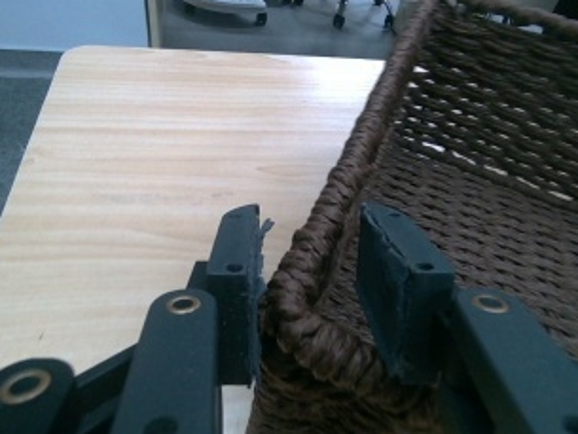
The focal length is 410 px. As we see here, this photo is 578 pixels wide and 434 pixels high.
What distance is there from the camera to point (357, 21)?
2071 millimetres

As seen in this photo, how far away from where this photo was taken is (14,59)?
1.357 meters

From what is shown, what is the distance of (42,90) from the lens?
53.29 inches

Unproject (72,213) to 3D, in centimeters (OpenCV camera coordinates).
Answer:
(-13.4, -0.2, 24.7)

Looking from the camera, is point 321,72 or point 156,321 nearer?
point 156,321

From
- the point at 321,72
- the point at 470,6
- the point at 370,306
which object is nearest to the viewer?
the point at 370,306

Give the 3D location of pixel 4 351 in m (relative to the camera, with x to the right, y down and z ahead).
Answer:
(-0.133, 0.063, 0.185)

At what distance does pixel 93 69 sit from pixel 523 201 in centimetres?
36.8

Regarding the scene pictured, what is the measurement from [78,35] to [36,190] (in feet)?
4.378

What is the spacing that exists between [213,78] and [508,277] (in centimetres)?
29.0

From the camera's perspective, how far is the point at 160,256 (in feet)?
0.772

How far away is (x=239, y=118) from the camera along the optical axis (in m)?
0.342

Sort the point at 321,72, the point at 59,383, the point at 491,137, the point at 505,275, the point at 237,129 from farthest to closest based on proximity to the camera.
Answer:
1. the point at 321,72
2. the point at 237,129
3. the point at 491,137
4. the point at 505,275
5. the point at 59,383

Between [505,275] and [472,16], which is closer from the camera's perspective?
[505,275]

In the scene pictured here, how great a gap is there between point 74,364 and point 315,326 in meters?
0.153

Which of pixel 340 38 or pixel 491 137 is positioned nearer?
pixel 491 137

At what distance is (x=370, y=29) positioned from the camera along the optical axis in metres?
2.035

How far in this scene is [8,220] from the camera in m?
0.234

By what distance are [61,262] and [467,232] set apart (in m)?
0.245

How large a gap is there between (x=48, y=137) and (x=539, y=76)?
342 mm

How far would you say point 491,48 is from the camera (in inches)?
11.00

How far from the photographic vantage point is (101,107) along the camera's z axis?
12.75 inches

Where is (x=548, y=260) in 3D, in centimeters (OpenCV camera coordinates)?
(16.3, 2.7, 26.6)
